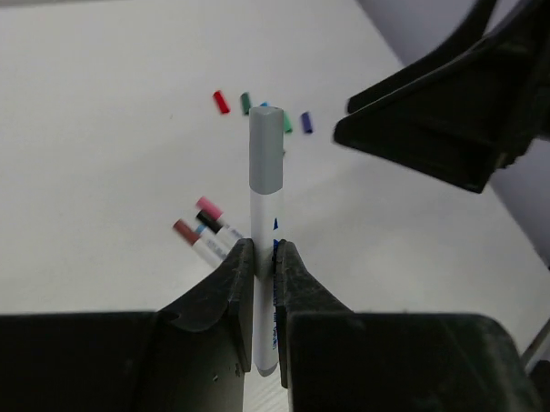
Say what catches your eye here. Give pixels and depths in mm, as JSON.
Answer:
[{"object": "grey cap", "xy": [265, 153], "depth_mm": 128}]

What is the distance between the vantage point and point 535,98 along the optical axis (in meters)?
0.146

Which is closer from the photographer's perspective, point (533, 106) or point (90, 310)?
point (533, 106)

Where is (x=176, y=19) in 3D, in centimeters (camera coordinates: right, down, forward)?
(-13.8, -26.1, 49.9)

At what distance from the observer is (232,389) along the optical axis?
0.067 metres

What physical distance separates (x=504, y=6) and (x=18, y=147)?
0.674m

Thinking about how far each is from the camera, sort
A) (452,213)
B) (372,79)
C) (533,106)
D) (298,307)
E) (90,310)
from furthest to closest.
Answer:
(372,79), (452,213), (90,310), (533,106), (298,307)

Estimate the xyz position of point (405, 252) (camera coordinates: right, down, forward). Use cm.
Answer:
(17.9, 6.4, 48.7)

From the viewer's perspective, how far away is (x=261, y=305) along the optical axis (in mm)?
145

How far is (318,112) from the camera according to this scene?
0.529 metres

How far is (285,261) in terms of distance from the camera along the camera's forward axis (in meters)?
0.115

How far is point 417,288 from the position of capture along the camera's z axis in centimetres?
47.1

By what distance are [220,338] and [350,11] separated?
0.731 metres

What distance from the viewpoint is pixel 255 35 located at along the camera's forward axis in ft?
1.781

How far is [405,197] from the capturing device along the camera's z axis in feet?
1.731

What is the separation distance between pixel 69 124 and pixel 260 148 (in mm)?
346

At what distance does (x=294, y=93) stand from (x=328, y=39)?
0.500 feet

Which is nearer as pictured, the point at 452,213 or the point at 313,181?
the point at 313,181
